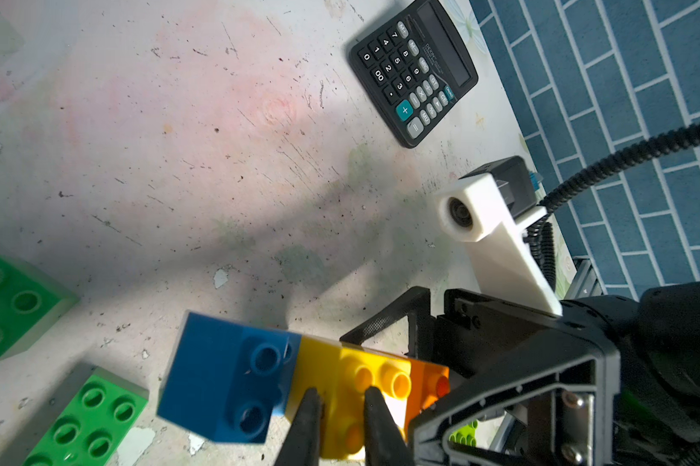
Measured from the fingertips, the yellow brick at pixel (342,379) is 0.3 in away.
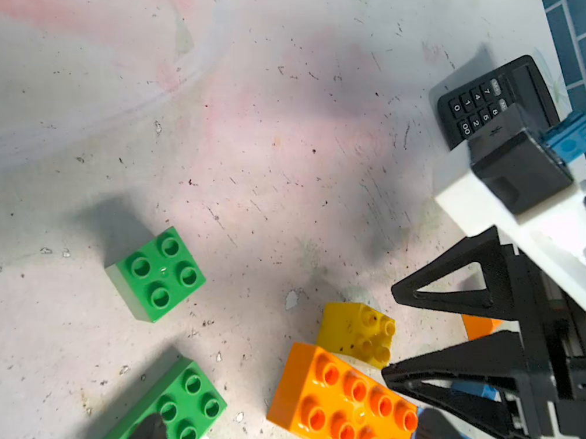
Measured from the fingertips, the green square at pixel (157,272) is 4.5 in away.
